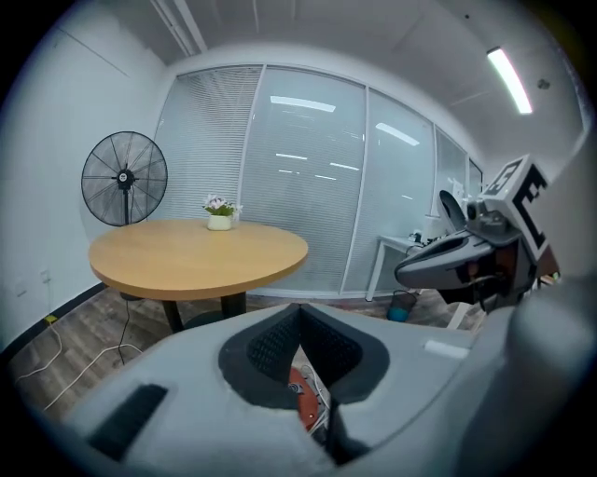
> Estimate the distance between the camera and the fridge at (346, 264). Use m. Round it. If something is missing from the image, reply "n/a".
n/a
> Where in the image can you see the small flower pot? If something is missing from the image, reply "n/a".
(219, 217)
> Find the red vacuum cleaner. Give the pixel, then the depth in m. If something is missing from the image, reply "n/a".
n/a
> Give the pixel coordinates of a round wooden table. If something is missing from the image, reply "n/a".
(196, 251)
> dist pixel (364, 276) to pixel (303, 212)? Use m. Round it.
around 1.0 meters
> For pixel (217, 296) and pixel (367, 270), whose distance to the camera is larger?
pixel (367, 270)
